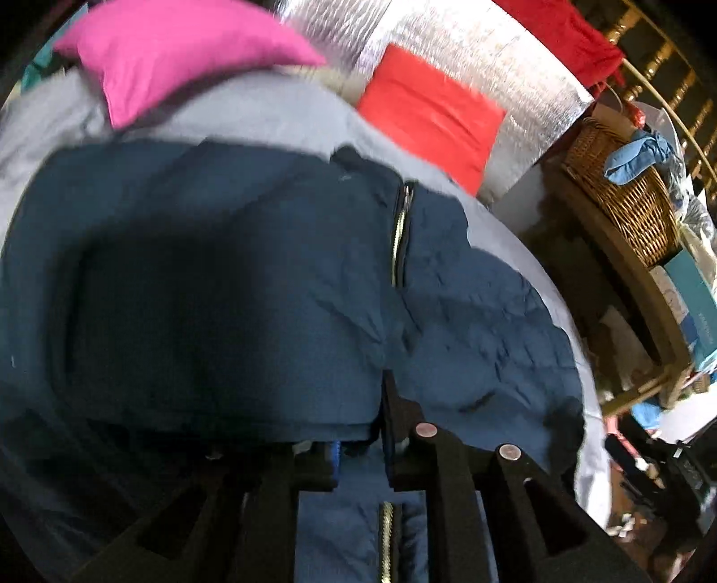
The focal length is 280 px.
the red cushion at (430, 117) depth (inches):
21.6
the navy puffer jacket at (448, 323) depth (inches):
8.1
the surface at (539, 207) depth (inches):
33.7
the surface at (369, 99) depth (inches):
20.1
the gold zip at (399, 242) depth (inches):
8.5
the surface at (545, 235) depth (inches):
36.0
